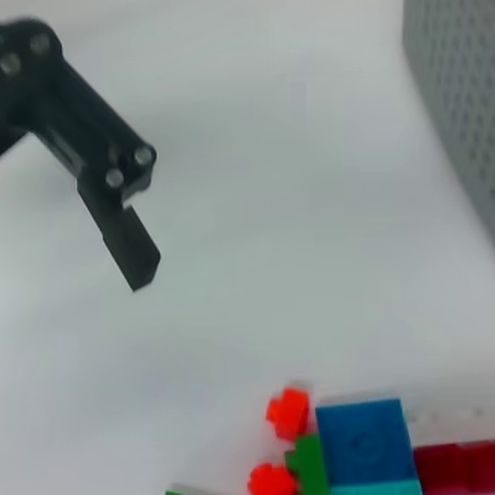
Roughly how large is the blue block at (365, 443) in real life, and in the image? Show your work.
Physical span ≈ 3.0 cm
Edges: (324, 448), (408, 438)
Span in pixels = sqrt((408 - 324)^2 + (448 - 438)^2) = 85 px
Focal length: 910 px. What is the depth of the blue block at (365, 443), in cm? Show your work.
Depth = focal length * physical span / span in pixels = 910 * 3.0 / 85 = 32.1 cm
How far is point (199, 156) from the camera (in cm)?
42.2
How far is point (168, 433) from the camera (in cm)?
35.8
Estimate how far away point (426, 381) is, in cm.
35.0
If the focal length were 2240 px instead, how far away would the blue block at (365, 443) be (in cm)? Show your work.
Depth = focal length * physical span / span in pixels = 2240 * 3.0 / 85 = 79.1 cm
